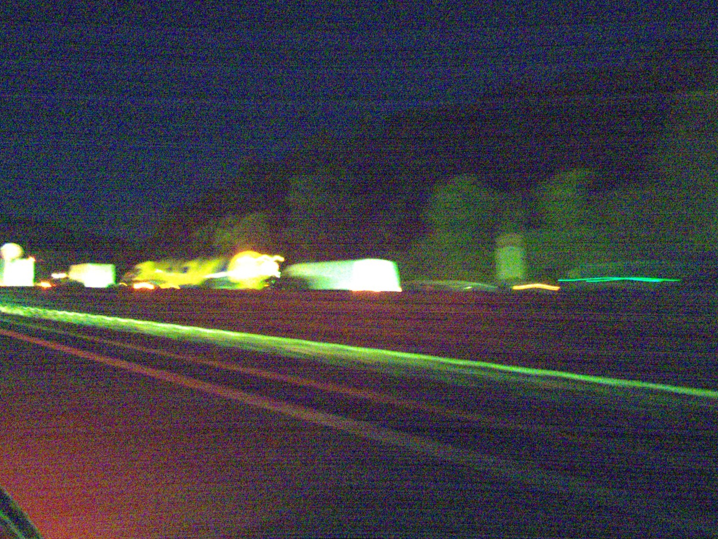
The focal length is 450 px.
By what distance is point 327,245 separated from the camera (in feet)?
245

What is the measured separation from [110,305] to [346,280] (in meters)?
11.8

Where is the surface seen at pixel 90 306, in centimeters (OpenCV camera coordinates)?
(-738, 98, 1213)

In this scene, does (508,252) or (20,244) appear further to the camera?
(508,252)

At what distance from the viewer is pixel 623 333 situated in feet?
13.7

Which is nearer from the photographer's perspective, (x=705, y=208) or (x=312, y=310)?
(x=312, y=310)

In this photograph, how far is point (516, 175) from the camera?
63.5 m

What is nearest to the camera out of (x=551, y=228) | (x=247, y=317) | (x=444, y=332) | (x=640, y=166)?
(x=444, y=332)

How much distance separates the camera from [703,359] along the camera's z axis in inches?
152

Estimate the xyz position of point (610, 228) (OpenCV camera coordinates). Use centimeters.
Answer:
(1521, -239, 2752)

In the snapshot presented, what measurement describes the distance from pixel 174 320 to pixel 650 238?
26.9 m

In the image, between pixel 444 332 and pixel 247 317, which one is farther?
pixel 247 317

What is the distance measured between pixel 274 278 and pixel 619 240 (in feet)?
76.2

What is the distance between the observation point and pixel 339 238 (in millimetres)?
71427

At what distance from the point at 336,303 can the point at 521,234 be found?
25852 mm

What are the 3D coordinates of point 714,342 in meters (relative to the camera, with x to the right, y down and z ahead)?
(2.93, 0.58, 3.78)

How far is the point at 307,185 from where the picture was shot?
6944cm

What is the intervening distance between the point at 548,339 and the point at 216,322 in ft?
19.8

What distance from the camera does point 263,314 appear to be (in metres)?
7.30

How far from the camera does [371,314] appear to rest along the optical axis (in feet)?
19.9

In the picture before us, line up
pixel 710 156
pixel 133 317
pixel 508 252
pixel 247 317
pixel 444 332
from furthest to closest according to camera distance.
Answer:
1. pixel 508 252
2. pixel 710 156
3. pixel 133 317
4. pixel 247 317
5. pixel 444 332

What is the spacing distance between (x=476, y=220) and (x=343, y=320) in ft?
90.6

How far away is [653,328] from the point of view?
13.5 feet
